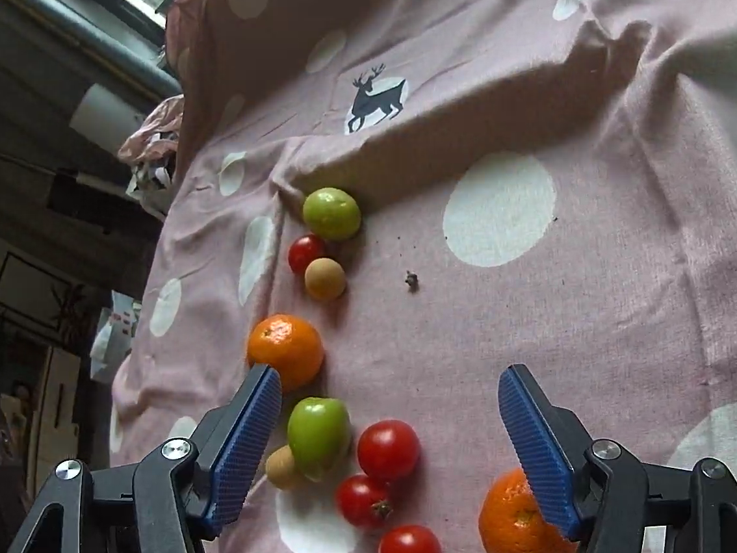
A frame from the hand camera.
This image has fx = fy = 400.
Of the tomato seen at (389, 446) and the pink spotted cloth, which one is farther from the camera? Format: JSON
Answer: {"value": "pink spotted cloth"}
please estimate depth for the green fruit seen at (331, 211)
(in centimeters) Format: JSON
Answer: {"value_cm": 25.5}
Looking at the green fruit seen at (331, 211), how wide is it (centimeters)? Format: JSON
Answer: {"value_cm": 4.1}
